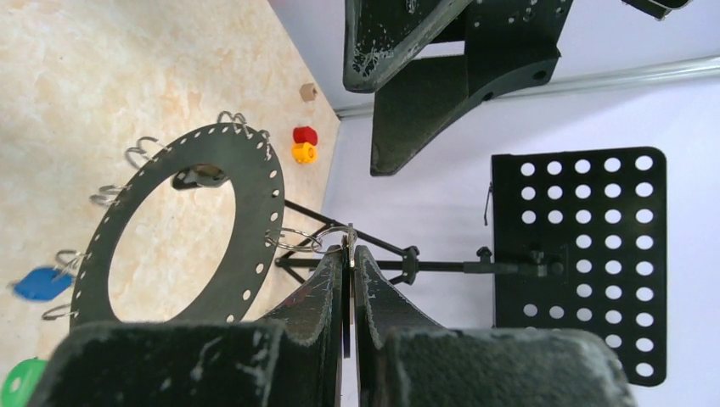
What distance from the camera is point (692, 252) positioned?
0.69 m

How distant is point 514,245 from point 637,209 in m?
0.20

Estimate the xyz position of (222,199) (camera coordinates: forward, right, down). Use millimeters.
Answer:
(618, -233, -11)

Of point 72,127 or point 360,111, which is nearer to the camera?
point 72,127

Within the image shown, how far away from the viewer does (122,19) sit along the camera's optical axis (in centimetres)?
46.0

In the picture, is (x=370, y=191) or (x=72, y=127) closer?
(x=72, y=127)

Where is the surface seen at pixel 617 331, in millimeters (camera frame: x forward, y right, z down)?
(612, 434, 211)

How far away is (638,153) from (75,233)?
0.79m

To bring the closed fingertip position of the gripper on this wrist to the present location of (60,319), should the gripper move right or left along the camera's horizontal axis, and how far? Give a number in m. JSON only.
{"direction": "left", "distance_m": 0.316}

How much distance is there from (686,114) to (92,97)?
1093 millimetres

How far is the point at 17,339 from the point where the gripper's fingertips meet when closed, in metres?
0.40

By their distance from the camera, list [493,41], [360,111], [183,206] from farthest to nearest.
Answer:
1. [360,111]
2. [183,206]
3. [493,41]

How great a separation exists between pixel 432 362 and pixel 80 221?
495 mm

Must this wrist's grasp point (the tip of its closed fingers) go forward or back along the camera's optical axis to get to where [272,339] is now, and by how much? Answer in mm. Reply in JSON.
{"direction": "back", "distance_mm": 115}

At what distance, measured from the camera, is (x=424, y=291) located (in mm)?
820

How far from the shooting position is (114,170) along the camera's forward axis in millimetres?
447

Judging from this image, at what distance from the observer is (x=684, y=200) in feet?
2.38

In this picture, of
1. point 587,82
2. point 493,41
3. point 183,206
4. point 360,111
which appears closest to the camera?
point 493,41

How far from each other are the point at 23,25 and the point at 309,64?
2.190 feet

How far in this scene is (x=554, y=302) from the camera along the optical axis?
647mm

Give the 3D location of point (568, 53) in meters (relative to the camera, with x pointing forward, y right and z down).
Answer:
(0.831, 0.476, -0.349)

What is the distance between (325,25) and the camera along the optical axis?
2.794 ft

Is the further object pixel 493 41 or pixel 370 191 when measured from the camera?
pixel 370 191

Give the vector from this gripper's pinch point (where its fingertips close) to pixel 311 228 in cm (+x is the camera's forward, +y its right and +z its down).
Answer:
(75.5, -11.6, 3.5)

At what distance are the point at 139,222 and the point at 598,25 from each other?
92.6cm

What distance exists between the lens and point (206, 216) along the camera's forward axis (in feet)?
1.92

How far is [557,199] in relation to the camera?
0.64 meters
